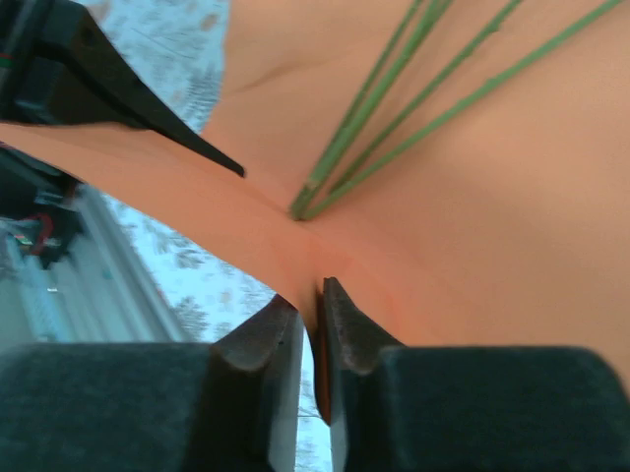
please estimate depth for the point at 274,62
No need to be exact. About 32 cm.
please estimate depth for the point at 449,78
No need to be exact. About 23 cm.
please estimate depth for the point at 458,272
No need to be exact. About 21 cm.
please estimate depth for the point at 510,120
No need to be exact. About 21 cm.
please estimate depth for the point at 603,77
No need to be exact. About 19 cm.
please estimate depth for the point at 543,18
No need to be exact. About 21 cm.
